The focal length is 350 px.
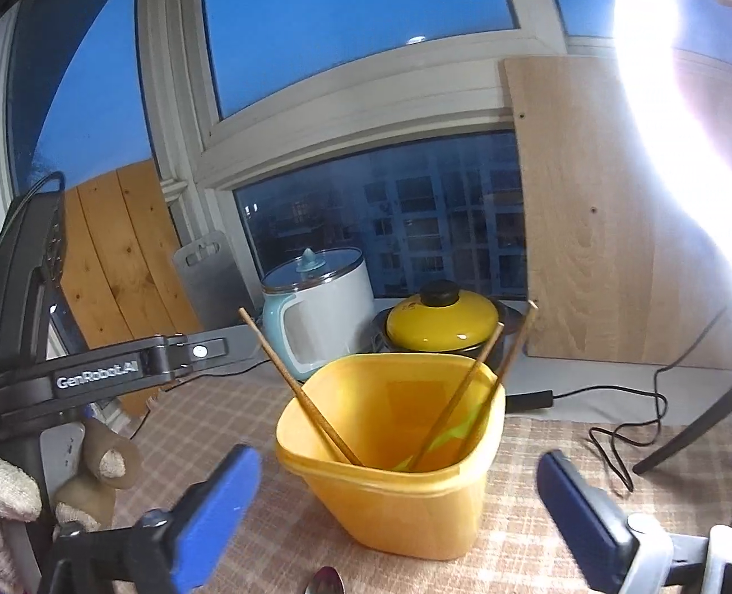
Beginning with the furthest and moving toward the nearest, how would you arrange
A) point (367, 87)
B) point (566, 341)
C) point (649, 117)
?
point (367, 87) > point (566, 341) > point (649, 117)

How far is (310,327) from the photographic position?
486 mm

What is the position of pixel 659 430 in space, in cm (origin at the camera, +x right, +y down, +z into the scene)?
(32.1, 13.3, 25.3)

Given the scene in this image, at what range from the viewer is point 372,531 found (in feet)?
0.71

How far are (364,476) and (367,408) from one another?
0.11 meters

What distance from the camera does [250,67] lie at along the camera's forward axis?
0.55 m

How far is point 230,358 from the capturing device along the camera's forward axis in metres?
0.17

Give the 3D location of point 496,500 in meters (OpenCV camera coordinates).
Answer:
(0.117, 0.182, 0.257)

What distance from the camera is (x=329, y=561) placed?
0.23 metres

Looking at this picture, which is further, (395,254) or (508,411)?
(395,254)

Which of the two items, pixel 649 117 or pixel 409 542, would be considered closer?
pixel 409 542

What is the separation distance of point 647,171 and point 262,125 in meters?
0.60

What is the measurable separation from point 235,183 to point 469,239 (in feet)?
1.59

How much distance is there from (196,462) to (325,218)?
48.5 centimetres

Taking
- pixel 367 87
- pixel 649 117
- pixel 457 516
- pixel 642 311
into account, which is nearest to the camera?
pixel 457 516

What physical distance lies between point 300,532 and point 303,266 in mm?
386

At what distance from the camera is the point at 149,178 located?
22.45 inches

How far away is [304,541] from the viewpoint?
0.856ft

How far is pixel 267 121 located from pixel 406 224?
12.55 inches

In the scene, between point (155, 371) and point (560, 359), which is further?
point (560, 359)

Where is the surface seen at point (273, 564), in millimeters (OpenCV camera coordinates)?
(-93, 241, 240)

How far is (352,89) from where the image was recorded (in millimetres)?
460

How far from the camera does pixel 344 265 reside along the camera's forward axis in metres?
0.50
